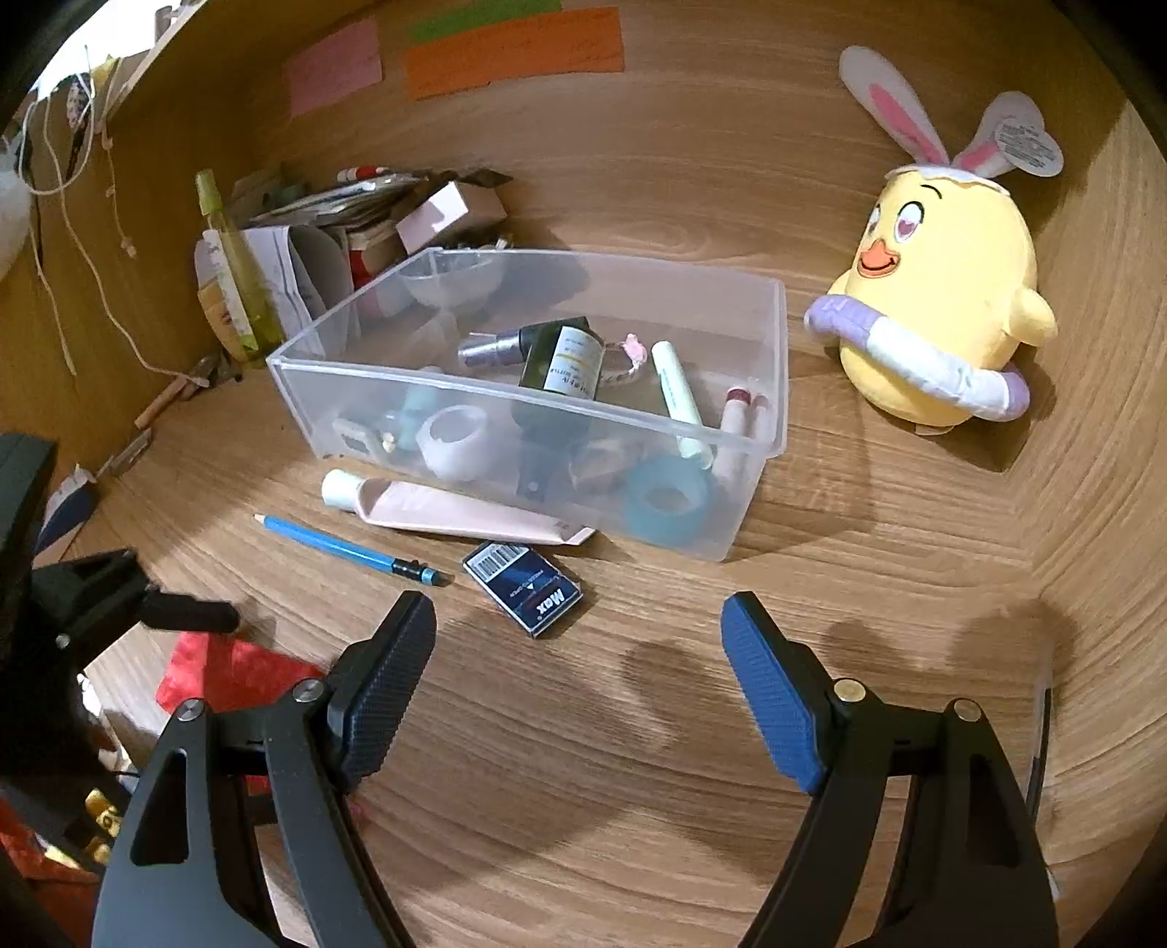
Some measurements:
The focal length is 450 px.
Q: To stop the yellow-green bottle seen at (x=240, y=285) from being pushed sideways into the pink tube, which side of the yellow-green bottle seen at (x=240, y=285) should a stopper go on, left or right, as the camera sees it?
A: right
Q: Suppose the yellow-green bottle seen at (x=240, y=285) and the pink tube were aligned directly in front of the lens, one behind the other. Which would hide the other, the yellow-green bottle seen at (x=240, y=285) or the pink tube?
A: the pink tube
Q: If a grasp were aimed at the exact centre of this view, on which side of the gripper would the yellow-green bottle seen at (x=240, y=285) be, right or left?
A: left
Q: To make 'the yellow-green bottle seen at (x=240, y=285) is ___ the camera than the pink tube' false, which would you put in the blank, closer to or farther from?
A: closer to
